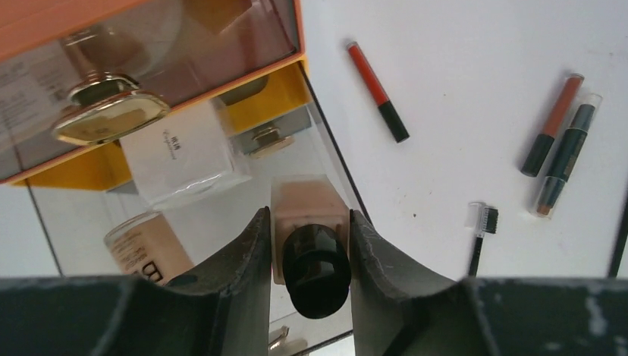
Can you tell how far the point at (362, 155) is from the camera? Report lengths in millimeters. Reply in plain English.
The depth is 308 mm.
Can you tell how far the point at (196, 128) is from the camera? Report lengths in millimeters. Reply in plain English.
The depth is 179 mm.
Can you tell how far the point at (115, 190) is from the camera? Report lengths in millimeters. Reply in plain English.
The depth is 240 mm.
Can you tell how far the point at (84, 181) is from the camera? Report lengths in millimeters. Reply in plain English.
The depth is 212 mm.
